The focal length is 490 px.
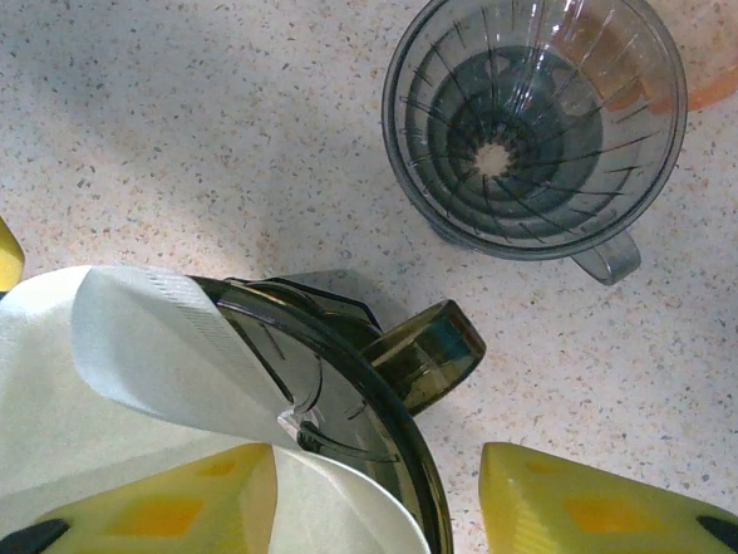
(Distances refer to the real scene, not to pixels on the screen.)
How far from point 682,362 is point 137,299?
0.26 meters

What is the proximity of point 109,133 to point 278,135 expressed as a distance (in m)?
0.09

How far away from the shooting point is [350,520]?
0.375ft

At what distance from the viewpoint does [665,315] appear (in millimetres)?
250

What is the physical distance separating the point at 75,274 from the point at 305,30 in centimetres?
22.1

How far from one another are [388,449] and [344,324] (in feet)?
0.22

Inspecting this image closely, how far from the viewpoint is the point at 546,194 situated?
0.699 ft

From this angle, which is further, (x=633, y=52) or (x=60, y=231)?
(x=60, y=231)

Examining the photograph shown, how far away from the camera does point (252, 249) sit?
0.866 feet

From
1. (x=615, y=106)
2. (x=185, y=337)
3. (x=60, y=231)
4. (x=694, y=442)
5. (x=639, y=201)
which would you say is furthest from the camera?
(x=60, y=231)

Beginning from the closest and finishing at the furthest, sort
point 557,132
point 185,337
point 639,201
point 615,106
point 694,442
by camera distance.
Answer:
point 185,337
point 639,201
point 615,106
point 557,132
point 694,442

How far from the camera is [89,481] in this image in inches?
4.17

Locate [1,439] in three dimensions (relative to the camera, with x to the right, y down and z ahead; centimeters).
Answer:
(-7.1, 3.1, 9.3)

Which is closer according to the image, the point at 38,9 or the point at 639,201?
the point at 639,201

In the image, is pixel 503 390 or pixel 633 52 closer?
pixel 633 52

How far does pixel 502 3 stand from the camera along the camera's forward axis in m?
0.18

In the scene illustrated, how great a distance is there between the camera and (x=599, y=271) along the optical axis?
0.19 metres

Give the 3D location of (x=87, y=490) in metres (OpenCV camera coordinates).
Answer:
(-0.062, 0.047, 0.106)

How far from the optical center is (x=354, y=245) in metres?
0.26

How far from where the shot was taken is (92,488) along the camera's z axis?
0.350 feet

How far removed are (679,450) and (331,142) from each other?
0.795ft

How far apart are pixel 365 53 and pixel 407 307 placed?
135 millimetres

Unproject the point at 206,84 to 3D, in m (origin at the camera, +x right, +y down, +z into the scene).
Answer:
(-0.087, -0.103, 0.264)
